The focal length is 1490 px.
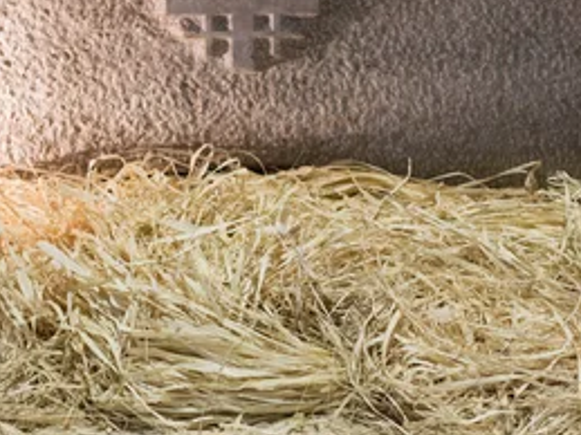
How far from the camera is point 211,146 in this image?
1.93 metres

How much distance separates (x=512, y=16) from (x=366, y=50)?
0.19 m

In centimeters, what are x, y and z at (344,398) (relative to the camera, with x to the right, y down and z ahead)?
(5, 17, 141)

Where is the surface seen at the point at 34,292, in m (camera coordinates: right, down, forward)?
(-0.26, 0.08, 1.52)

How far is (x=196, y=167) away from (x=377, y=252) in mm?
395

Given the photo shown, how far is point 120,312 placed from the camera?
151cm

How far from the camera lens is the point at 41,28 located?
73.9 inches

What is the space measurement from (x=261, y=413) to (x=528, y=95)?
2.35ft

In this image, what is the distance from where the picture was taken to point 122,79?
192 cm

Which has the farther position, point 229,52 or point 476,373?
point 229,52

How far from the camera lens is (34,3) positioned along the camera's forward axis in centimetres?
187

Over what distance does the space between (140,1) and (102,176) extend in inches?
9.1

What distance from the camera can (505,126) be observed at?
6.38 ft

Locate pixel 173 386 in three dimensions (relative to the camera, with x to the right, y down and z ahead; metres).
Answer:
(-0.11, 0.16, 1.41)

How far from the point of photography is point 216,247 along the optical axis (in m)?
1.63

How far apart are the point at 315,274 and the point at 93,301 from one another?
9.1 inches

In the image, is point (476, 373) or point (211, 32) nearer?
point (476, 373)

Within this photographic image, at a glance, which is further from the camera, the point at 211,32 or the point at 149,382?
the point at 211,32

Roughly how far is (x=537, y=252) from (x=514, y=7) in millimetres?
389

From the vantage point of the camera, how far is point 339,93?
6.36ft

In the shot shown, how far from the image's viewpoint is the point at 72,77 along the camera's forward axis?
74.8 inches
